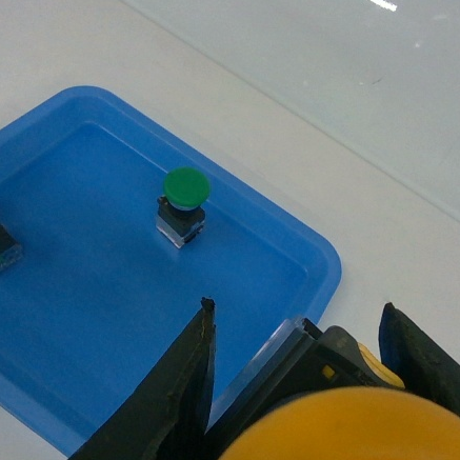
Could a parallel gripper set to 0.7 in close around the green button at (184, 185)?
no
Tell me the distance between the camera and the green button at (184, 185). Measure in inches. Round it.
13 in
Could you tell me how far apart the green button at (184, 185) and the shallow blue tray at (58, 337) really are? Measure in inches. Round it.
6 in
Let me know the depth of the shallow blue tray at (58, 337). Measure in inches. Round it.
13 in
